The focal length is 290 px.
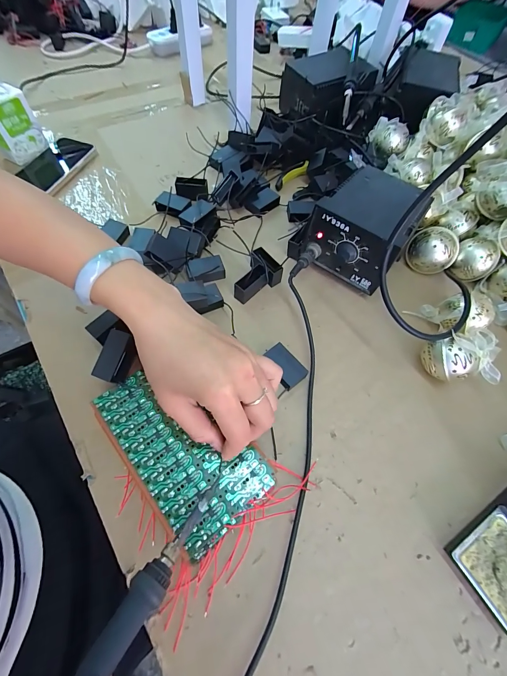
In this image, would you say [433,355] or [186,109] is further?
[186,109]

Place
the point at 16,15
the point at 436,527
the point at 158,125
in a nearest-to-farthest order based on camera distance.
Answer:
1. the point at 436,527
2. the point at 158,125
3. the point at 16,15

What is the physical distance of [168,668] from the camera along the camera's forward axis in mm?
219

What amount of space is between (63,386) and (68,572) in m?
0.21

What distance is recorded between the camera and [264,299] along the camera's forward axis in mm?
392

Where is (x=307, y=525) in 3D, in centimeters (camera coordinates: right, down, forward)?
(4.9, 17.2, 26.8)

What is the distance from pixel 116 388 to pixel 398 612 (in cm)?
31.2

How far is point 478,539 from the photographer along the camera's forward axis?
0.847 ft

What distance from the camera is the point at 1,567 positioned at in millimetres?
265

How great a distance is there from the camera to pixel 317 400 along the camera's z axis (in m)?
0.33

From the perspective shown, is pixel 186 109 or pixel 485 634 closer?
pixel 485 634

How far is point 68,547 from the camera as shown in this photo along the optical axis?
336 millimetres

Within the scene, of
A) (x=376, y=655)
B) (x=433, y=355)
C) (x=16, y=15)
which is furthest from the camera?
(x=16, y=15)

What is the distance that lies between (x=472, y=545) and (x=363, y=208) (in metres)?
0.35

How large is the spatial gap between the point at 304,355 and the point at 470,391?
0.650 ft

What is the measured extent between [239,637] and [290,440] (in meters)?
0.15

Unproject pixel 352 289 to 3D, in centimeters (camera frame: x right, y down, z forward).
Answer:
(13.6, -6.7, 40.5)

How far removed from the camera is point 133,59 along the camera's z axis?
68.9 cm

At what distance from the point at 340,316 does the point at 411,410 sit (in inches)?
5.45

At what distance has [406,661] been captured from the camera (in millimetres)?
229

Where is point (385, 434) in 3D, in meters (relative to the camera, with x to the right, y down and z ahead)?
(0.143, 0.105, 0.316)

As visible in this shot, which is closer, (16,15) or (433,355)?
(433,355)

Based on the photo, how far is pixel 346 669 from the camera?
225 mm
